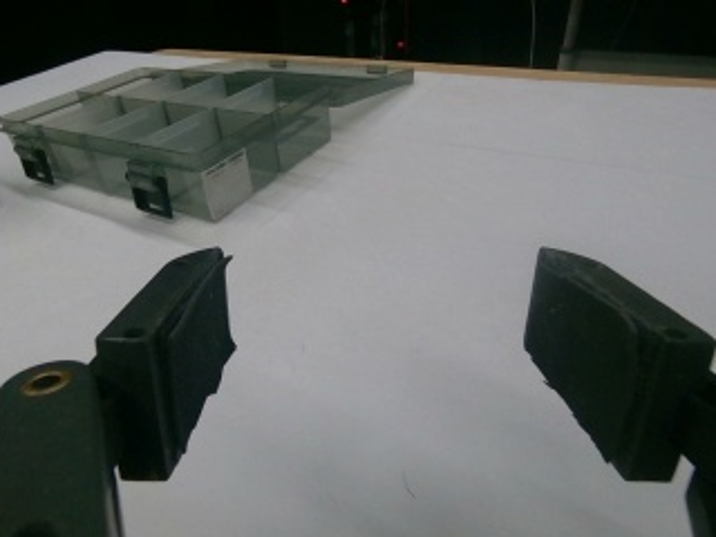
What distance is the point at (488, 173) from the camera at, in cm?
~29.2 cm
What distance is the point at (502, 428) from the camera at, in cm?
~15.5 cm
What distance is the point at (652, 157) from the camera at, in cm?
~29.5 cm
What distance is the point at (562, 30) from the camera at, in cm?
~143.6 cm
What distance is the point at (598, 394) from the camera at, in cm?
~8.1 cm
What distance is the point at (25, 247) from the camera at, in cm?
~26.3 cm
